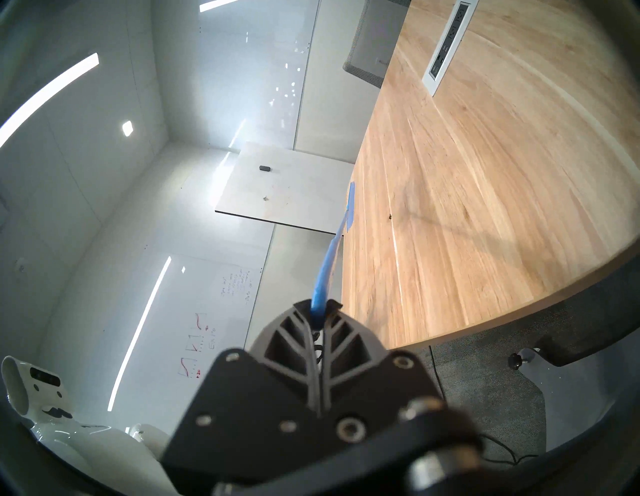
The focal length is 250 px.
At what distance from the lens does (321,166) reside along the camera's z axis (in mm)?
3052

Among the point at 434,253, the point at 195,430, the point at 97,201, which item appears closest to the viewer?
the point at 195,430

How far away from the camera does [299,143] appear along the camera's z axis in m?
3.183

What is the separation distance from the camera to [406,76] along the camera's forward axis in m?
0.712

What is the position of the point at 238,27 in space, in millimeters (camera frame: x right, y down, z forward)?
(-815, -2204, 2155)

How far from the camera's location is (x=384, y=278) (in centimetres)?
61.4

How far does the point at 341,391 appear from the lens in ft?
0.220

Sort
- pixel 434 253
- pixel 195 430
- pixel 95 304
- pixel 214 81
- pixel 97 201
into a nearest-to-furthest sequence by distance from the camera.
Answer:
pixel 195 430 < pixel 434 253 < pixel 95 304 < pixel 97 201 < pixel 214 81

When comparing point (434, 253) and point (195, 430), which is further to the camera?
point (434, 253)

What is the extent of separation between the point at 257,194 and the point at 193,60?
5.762ft

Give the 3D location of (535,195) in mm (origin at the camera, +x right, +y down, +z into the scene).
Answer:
(238, -50, 230)

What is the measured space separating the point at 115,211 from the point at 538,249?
3.350 meters

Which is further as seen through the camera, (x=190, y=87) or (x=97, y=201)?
(x=190, y=87)

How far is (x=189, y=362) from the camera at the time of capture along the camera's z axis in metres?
1.806

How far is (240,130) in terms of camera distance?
10.163 ft

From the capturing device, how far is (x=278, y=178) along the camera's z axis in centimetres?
276.9

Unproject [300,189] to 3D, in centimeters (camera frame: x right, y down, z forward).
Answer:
(-19.3, -59.2, 273.4)

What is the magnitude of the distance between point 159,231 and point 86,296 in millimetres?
938

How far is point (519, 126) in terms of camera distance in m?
0.260

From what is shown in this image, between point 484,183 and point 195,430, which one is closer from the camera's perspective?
point 195,430

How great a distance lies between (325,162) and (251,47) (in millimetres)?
1526

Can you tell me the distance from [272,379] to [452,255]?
372mm

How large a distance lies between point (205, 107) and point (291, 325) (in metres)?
3.561
